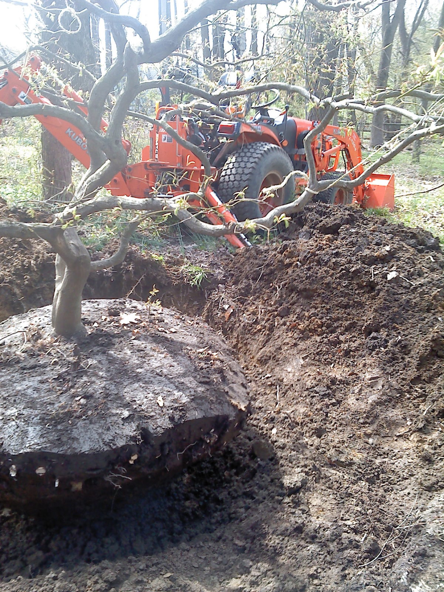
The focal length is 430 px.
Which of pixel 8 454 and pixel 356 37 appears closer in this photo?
pixel 8 454

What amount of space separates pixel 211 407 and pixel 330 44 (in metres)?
5.79

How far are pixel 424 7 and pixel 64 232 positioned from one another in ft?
50.8

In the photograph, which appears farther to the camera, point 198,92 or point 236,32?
point 236,32

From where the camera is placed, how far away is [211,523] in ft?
6.42

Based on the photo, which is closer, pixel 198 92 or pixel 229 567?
pixel 229 567

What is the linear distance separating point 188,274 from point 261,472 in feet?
6.34

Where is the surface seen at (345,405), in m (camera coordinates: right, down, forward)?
(0.68, 0.60, 2.37)

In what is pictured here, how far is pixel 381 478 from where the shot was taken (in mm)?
1949

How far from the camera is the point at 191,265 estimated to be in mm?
3785

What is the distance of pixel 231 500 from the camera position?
2051 millimetres

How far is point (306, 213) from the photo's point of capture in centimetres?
390

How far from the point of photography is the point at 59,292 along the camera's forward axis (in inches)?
88.2

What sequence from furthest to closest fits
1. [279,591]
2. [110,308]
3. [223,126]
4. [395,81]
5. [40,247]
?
[395,81] → [223,126] → [40,247] → [110,308] → [279,591]

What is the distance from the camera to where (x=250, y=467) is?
7.22ft

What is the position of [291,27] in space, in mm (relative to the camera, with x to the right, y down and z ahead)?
(744, -2885, 4629)

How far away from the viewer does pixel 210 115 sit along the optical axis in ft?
11.7

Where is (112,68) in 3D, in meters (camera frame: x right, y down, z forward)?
(-0.53, -1.10, 2.09)

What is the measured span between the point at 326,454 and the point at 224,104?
4.19 m

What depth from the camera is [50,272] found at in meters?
3.56

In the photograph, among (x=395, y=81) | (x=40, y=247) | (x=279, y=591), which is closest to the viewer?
(x=279, y=591)

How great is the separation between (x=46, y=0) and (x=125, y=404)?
4.94 m

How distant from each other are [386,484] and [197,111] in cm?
311
